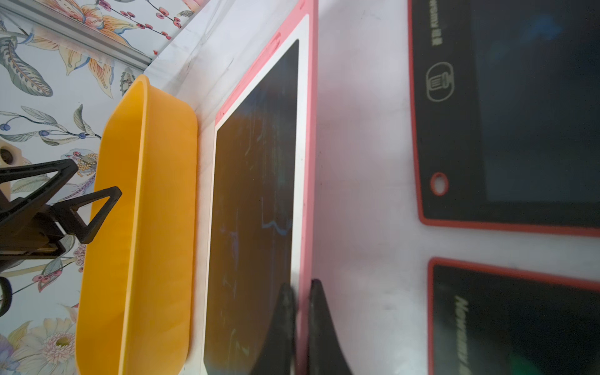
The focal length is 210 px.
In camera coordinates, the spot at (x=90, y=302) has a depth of 33.8 centimetres.
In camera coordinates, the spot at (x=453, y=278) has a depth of 10.1 centimetres.
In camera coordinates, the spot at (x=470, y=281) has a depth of 9.7 centimetres.
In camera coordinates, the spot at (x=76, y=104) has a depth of 46.4 centimetres.
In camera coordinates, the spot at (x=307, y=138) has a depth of 9.1 centimetres.
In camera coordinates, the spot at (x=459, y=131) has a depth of 10.6 centimetres.
